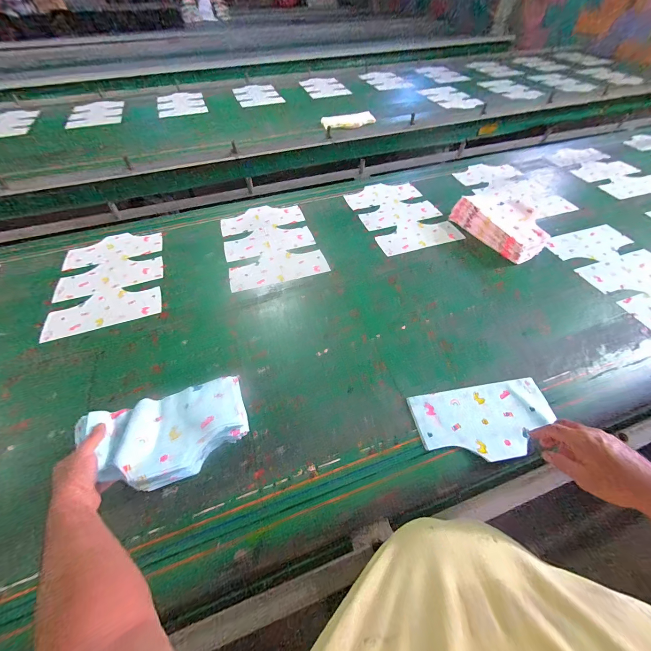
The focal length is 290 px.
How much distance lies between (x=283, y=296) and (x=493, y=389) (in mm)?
613

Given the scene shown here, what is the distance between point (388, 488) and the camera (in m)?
0.567

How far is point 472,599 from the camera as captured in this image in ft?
0.903

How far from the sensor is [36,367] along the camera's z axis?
29.13 inches

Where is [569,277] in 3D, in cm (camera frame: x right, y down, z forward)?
(80.7, -15.9, 95.2)

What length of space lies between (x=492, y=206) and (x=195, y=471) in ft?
4.031

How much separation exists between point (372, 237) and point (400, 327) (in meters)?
0.423

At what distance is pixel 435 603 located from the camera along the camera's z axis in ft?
0.911

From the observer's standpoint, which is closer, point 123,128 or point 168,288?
point 168,288

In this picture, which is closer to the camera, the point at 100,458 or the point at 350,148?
the point at 100,458

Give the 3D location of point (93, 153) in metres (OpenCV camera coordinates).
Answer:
(-1.489, -1.103, 1.851)

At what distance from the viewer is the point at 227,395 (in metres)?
0.626

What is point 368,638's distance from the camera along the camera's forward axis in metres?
0.256

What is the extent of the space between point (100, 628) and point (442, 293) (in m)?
0.928

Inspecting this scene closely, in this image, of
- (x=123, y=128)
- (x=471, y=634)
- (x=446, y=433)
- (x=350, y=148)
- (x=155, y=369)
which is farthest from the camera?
(x=123, y=128)

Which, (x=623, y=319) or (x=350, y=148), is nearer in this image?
(x=623, y=319)

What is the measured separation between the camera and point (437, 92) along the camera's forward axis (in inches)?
86.01

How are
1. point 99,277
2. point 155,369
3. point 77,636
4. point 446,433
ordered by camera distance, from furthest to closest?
1. point 99,277
2. point 155,369
3. point 446,433
4. point 77,636

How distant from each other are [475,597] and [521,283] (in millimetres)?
896

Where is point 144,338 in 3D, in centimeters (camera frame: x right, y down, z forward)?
(-49.6, 3.7, 79.0)

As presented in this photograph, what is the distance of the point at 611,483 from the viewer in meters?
0.386

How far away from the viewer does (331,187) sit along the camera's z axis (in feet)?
4.490

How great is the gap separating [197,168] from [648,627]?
2146mm
